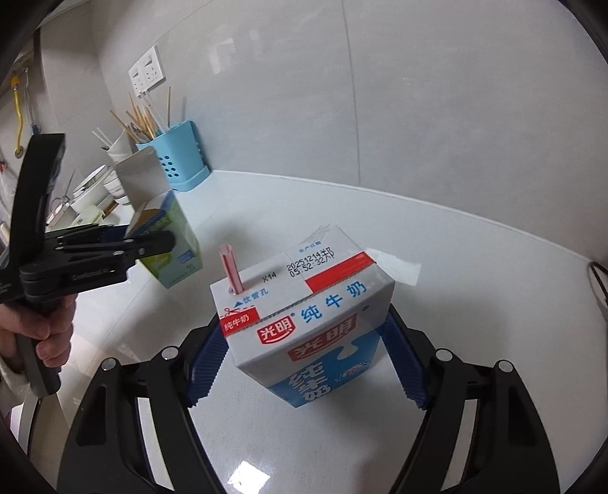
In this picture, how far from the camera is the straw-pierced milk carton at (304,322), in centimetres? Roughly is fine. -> 8
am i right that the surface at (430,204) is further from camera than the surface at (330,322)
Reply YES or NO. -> YES
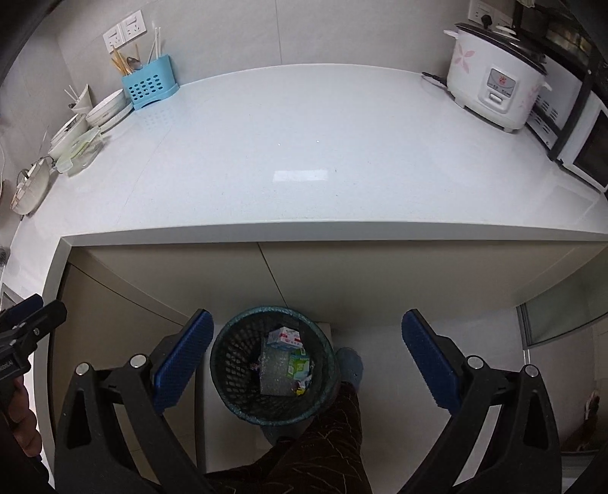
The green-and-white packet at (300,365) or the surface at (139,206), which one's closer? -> surface at (139,206)
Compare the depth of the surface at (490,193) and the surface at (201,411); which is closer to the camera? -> surface at (490,193)
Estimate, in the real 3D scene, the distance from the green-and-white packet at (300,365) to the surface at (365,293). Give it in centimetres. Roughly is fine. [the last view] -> 31
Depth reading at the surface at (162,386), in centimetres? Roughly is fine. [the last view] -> 6
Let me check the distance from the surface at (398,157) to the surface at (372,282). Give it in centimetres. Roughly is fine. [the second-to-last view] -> 24
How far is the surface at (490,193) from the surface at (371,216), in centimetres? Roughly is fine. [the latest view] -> 20
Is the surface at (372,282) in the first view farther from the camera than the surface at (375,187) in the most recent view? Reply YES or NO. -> NO
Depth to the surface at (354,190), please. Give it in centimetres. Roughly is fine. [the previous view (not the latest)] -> 33
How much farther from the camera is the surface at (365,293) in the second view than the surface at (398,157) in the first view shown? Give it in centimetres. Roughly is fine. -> 23
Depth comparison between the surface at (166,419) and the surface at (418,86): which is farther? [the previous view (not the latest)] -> surface at (418,86)
